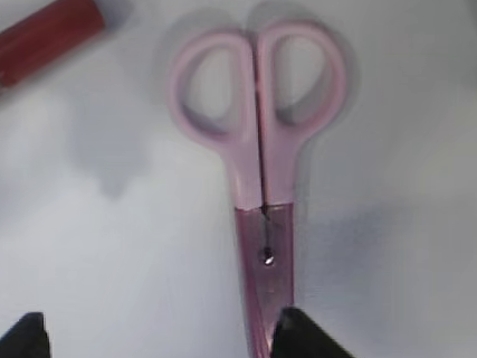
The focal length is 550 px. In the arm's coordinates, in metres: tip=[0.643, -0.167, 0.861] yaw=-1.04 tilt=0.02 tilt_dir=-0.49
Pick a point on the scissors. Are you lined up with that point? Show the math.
Scissors: at (259, 150)
Going straight down, the gripper lands at: (151, 211)
Offset right in the picture ~ 0.034 m
Offset up in the picture ~ 0.021 m
Picture right, in the arm's axes = (cos(yaw), sin(yaw)) = (cos(-1.04), sin(-1.04)) = (0.506, -0.862)
Picture up, in the arm's axes = (-sin(yaw), cos(yaw)) = (0.862, 0.506)
Move = offset right * picture right + offset up * picture up = 0.034 * (0.506, -0.862) + 0.021 * (0.862, 0.506) = (0.035, -0.019) m
Target = tip + move = (0.643, -0.167) + (0.035, -0.019) = (0.678, -0.186) m
Distance to move = sqrt(0.035**2 + (-0.019)**2) = 0.040 m
Lined up (within 0.02 m)? 0.040 >= 0.02, so no
